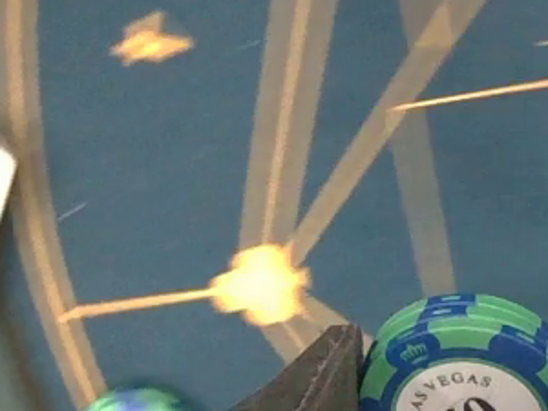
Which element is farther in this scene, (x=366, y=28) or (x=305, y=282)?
(x=305, y=282)

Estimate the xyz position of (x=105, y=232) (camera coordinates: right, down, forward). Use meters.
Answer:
(-0.049, 0.009, 0.261)

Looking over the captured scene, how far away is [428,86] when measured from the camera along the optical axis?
219 millimetres

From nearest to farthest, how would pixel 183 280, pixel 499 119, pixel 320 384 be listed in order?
1. pixel 320 384
2. pixel 499 119
3. pixel 183 280

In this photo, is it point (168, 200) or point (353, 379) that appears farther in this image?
point (168, 200)

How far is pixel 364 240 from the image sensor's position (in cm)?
23.5

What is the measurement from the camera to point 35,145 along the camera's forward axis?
0.261 m

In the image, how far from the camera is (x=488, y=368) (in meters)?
0.127

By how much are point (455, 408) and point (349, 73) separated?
119mm

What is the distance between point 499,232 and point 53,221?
0.445 ft

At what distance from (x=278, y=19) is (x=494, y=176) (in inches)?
2.91

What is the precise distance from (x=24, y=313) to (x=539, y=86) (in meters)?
0.176

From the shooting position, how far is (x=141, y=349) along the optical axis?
0.874 feet

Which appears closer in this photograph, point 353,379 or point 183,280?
point 353,379

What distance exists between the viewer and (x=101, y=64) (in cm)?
24.8

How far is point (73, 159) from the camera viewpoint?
25.8cm

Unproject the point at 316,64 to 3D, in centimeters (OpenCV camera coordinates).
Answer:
(1.3, -3.9, 22.8)

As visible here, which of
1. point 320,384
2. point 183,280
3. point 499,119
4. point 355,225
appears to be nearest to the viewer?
point 320,384

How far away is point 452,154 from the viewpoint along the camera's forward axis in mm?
222

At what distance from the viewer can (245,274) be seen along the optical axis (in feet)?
0.819

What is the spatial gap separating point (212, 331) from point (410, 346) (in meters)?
0.134

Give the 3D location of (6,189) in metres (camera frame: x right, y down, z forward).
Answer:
(-0.073, -0.004, 0.250)

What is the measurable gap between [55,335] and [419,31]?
0.150 metres
